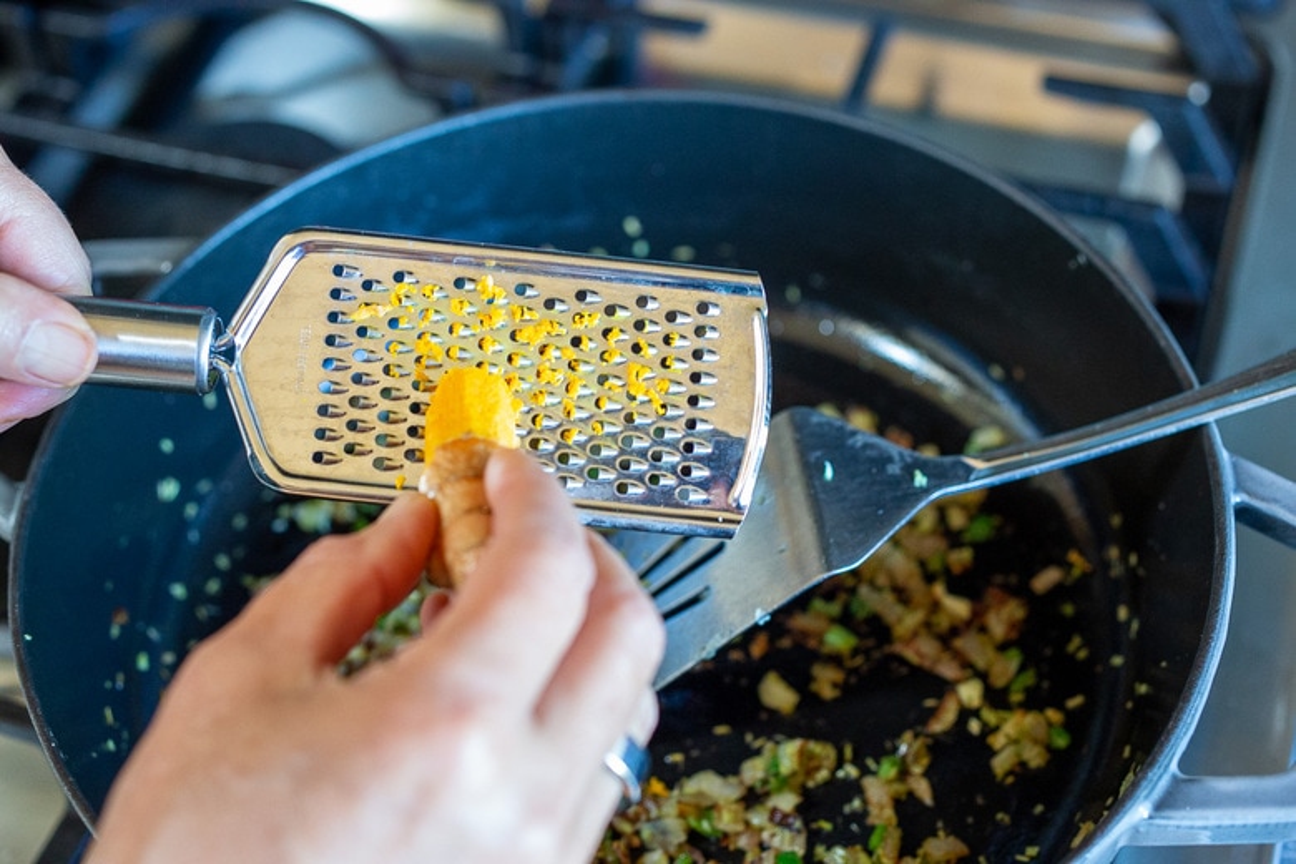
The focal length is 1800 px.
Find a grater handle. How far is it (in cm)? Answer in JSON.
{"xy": [153, 344], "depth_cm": 42.6}
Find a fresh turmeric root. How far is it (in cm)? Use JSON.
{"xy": [462, 464], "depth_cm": 39.7}
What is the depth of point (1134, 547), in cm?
52.0
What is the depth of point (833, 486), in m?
0.49
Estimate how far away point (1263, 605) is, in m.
0.50
